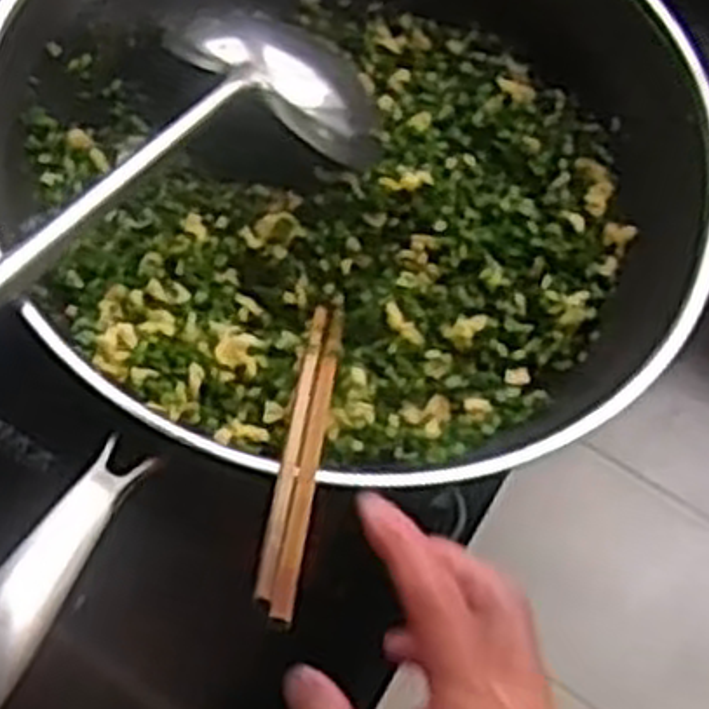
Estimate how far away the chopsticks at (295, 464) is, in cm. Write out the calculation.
Opposite edges: (329, 307), (271, 620)
Physical span ≈ 13.1 cm
Apparent span = sqrt((329 - 271)^2 + (620 - 307)^2) = 318 px
Focal length ≈ 1280 px
Distance = focal length * physical span / apparent span = 1280 * 13.1 / 318 = 52.7 cm
